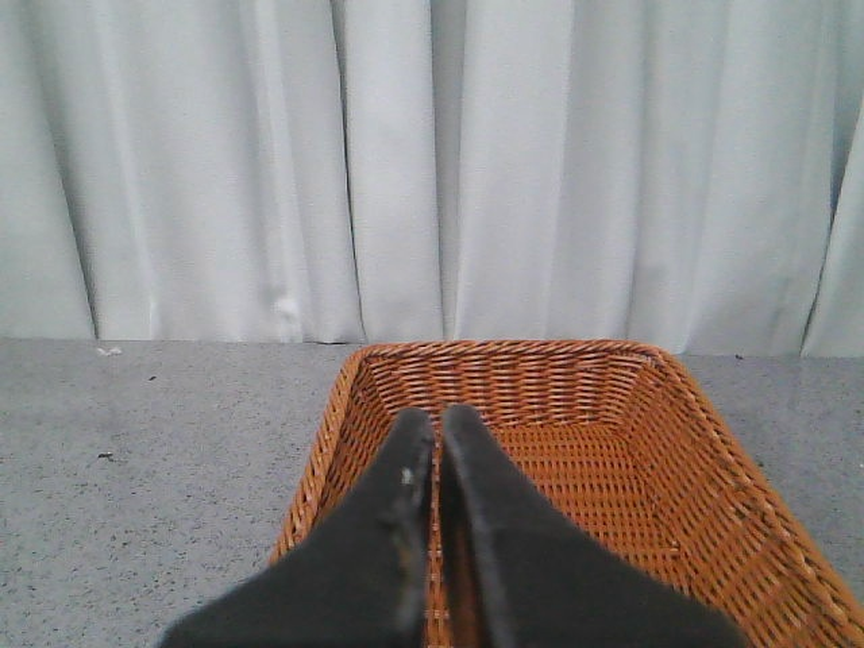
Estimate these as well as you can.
How much left-right adjustment before the fingers are lined up with the brown wicker basket located at <604, 419> (meters)? Answer: right: 0.135 m
The brown wicker basket located at <604, 419>: still ahead of the fingertips after they advance 0.6 m in the direction they face? Answer yes or no. Answer: no
